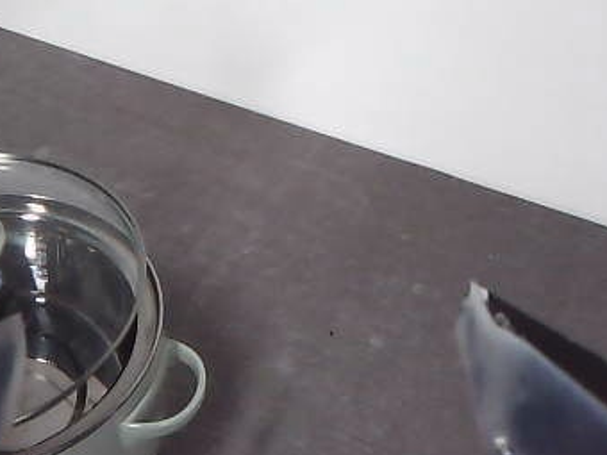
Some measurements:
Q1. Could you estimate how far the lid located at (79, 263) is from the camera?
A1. Estimated at 58.7 cm.

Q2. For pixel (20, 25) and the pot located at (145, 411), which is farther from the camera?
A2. It would be pixel (20, 25).

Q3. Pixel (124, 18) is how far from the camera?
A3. Pixel (124, 18) sits about 93.8 cm away.

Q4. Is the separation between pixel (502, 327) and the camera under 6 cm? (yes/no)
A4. No

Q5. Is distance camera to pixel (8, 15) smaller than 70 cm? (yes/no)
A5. No

